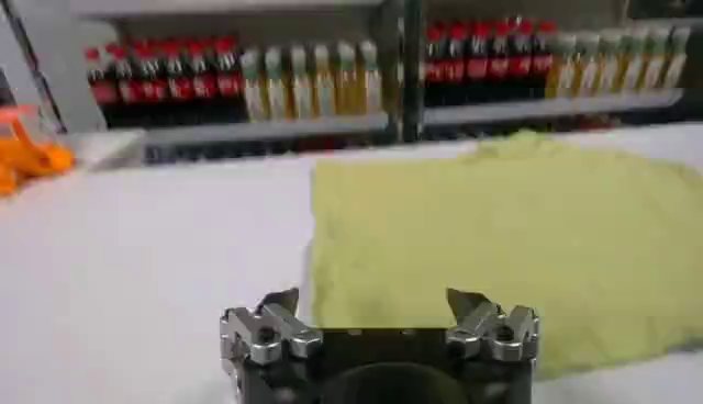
**Depth ordering question: the spot at pixel (285, 25) in front of the spot at pixel (188, 265) relative to the camera? Return a boolean.**
false

**Check which of the spot at pixel (67, 225) and the spot at pixel (661, 53) is farther from the camera.**
the spot at pixel (661, 53)

**What's the as-the-crow-flies distance from the spot at pixel (285, 25) to the spot at pixel (160, 366) (cm)?**
128.8 centimeters

**Camera-wise, the spot at pixel (12, 246) or the spot at pixel (480, 46), which is closer?**
the spot at pixel (12, 246)

**How far does the camera sit from the spot at pixel (160, 366) (cm)?**
25.8 centimeters

**Between the spot at pixel (12, 246) and the spot at pixel (661, 53), how far is it (cm)?**
166.8 centimeters

